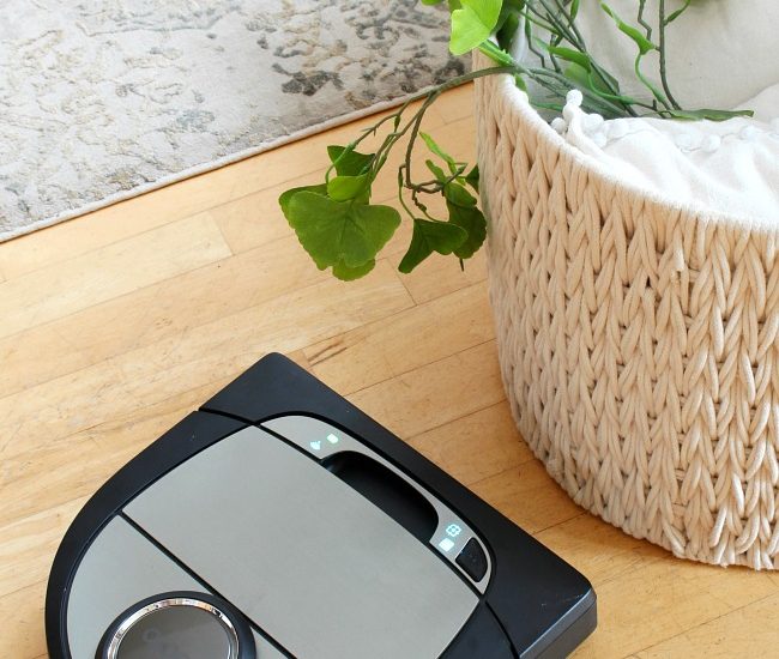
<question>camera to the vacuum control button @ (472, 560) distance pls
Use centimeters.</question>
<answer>137.2 cm</answer>
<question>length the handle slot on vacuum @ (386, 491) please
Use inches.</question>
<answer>4.1 in</answer>
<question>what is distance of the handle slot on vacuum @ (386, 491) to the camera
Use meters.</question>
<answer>1.435 m</answer>
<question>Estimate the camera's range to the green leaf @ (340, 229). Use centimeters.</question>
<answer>136.6 cm</answer>
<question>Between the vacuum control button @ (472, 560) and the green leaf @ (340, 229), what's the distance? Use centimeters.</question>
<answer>27.8 cm</answer>
